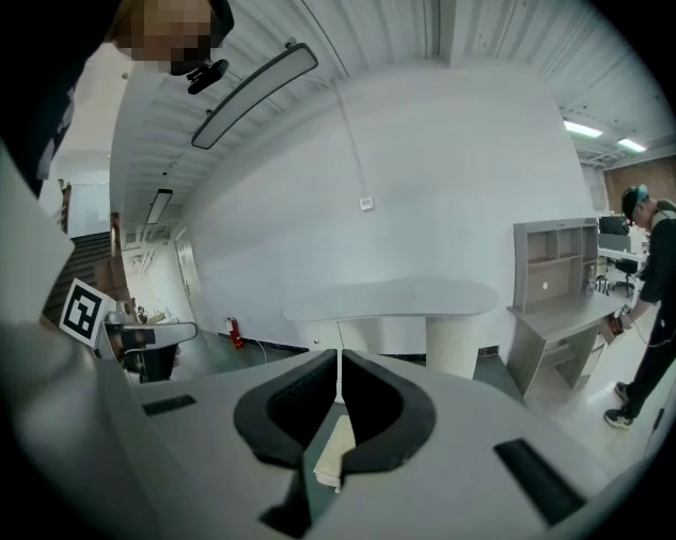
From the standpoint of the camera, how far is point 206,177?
1718 mm

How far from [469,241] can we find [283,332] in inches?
72.75

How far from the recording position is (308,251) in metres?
1.305

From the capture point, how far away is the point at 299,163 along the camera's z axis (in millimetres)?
1176

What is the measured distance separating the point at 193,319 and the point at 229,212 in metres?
2.729

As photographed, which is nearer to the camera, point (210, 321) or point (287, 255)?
point (287, 255)

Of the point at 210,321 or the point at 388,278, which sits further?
the point at 210,321

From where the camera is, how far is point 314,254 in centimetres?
128.8

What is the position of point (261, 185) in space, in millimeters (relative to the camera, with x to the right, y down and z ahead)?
(-746, -821, 1366)

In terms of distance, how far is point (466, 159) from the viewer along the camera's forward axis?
0.733 metres

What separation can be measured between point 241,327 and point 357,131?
8.257 feet

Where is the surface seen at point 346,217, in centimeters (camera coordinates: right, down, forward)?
(6.1, -38.2, 112.8)

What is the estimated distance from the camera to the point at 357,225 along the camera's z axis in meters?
1.112

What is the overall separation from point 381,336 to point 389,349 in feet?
0.466

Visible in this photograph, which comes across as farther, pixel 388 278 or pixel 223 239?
pixel 223 239

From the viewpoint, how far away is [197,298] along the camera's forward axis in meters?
2.405

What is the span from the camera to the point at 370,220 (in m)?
1.069
